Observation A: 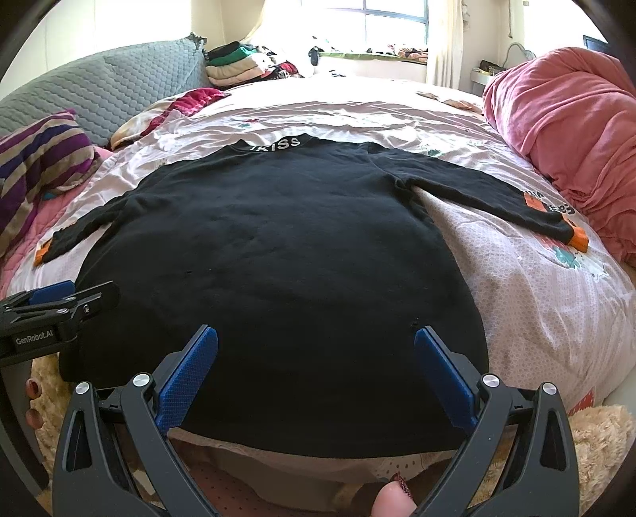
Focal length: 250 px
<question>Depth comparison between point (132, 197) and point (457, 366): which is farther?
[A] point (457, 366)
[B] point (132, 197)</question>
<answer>B</answer>
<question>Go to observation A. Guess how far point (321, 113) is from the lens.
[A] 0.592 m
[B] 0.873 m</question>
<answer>A</answer>
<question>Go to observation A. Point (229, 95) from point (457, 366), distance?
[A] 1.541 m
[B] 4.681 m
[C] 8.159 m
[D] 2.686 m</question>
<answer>A</answer>
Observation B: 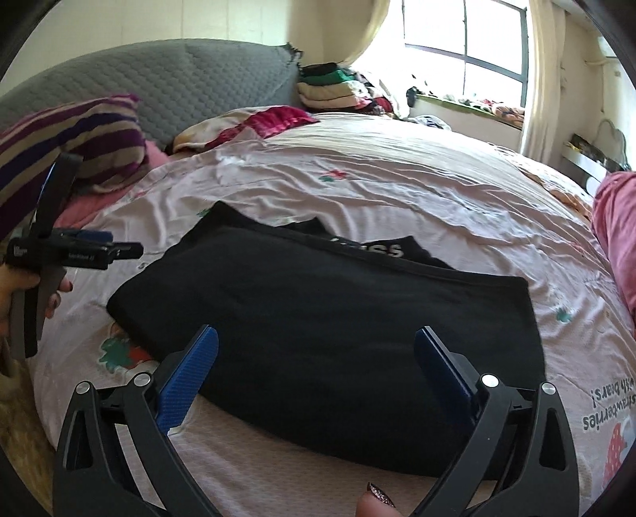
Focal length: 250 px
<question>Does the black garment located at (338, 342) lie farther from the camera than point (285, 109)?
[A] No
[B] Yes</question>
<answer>A</answer>
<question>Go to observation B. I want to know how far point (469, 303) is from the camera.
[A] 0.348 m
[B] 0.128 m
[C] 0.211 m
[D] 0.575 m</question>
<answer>C</answer>
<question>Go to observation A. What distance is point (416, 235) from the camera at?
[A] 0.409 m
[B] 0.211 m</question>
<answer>B</answer>
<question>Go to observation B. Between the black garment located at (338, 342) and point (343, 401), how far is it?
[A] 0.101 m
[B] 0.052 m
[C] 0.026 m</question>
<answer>B</answer>
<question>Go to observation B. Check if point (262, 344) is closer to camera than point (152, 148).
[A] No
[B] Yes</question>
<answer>B</answer>
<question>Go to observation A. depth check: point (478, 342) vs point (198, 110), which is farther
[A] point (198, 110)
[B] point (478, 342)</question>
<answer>A</answer>
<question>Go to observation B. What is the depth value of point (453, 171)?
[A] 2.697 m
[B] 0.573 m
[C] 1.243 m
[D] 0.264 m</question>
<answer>B</answer>
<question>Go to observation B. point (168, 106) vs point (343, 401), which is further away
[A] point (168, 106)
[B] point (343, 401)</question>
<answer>A</answer>
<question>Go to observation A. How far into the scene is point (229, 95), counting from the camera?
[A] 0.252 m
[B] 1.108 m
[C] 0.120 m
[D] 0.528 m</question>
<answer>B</answer>
